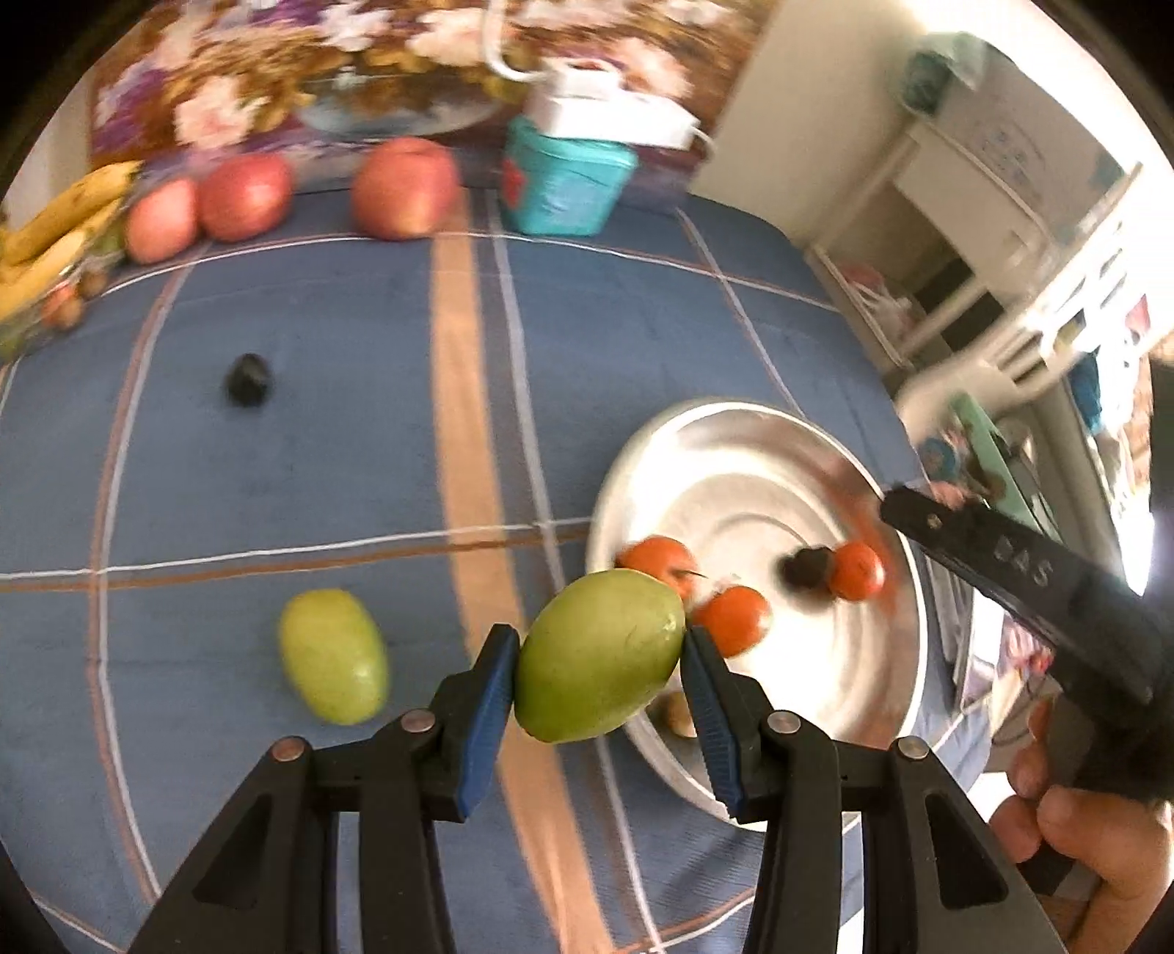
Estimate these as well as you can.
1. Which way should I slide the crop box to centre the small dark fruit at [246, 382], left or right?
left
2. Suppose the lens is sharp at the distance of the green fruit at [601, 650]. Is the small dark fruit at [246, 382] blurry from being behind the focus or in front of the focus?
behind the focus
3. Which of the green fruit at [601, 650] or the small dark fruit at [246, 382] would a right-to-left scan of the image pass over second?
the small dark fruit
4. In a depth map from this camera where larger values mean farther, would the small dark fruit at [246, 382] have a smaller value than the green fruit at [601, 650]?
no
